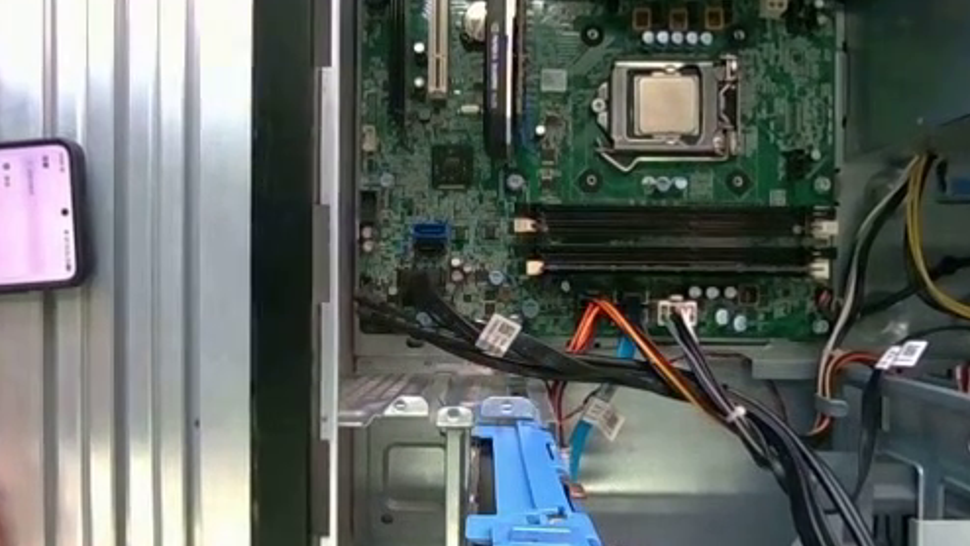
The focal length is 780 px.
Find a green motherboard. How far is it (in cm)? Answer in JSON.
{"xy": [682, 0], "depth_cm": 39.5}
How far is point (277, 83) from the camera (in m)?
0.24
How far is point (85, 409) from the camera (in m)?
0.43
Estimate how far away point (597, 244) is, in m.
0.39
